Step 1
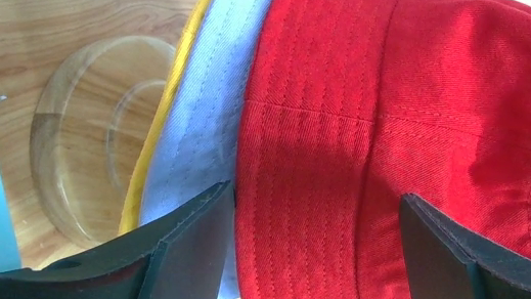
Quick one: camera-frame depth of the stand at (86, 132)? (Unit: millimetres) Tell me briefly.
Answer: The depth of the stand at (86, 132) is 229 mm.
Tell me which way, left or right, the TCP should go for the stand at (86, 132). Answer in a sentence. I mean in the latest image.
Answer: For alignment with the stand at (86, 132), the direction of travel is left.
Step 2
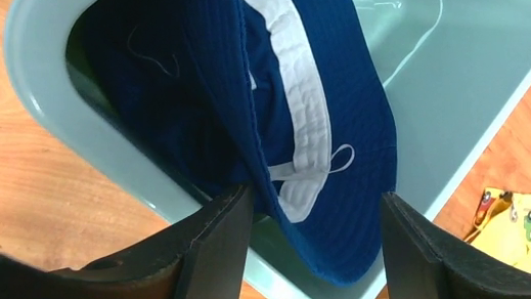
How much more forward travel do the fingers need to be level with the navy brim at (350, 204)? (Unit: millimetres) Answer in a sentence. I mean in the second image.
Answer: Only counting the approach direction, the navy brim at (350, 204) is forward of the fingertip plane by 59 mm.
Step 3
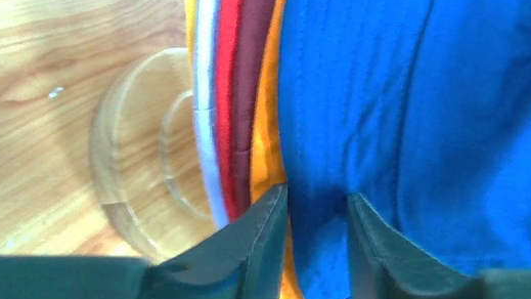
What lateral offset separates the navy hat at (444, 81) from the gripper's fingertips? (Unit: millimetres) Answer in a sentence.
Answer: In the left-right direction, the navy hat at (444, 81) is displaced from the claw by 46 mm to the right.
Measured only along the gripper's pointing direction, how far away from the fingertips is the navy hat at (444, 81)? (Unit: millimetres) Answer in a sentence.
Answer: The navy hat at (444, 81) lies ahead of the gripper tips, along the gripper axis, by 29 mm.
